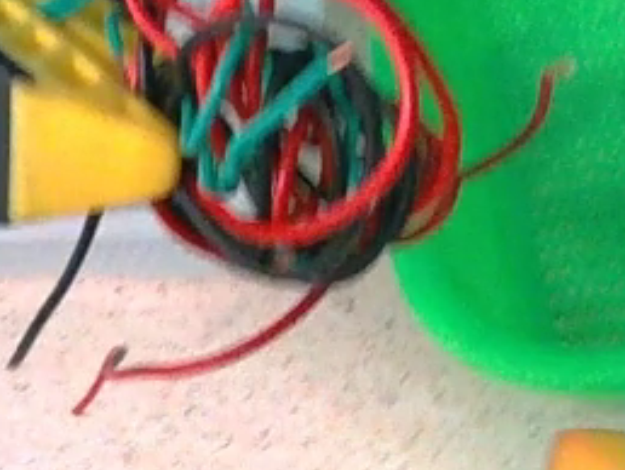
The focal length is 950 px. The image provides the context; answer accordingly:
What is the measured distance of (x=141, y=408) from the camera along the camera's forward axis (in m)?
0.48

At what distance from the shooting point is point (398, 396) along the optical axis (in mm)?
448

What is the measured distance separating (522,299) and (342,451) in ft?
0.34

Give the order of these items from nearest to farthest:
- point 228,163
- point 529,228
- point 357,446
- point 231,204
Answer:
point 228,163 < point 231,204 < point 357,446 < point 529,228

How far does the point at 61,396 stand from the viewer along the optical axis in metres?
0.50

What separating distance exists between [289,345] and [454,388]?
0.08 meters

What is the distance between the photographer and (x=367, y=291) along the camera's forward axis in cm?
48.2

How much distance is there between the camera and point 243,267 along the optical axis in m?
0.20

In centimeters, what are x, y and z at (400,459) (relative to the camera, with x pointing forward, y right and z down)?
(43.1, 3.6, 9.5)

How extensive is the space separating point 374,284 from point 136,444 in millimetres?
140

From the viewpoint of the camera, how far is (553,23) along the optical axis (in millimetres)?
535

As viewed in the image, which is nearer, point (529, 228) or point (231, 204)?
point (231, 204)

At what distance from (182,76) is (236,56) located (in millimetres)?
15

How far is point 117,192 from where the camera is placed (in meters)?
0.20

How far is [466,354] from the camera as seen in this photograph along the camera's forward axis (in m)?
0.34

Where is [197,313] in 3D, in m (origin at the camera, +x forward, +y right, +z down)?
(0.505, -0.061, 0.041)

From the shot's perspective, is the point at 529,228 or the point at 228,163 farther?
the point at 529,228

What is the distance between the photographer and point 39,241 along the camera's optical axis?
0.43 m

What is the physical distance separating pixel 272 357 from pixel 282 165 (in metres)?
0.30

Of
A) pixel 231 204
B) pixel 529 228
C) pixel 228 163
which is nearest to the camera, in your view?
pixel 228 163

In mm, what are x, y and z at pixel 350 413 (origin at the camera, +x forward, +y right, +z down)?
(450, 15, 79)

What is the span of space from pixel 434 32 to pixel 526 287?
0.14m

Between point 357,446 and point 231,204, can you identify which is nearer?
point 231,204
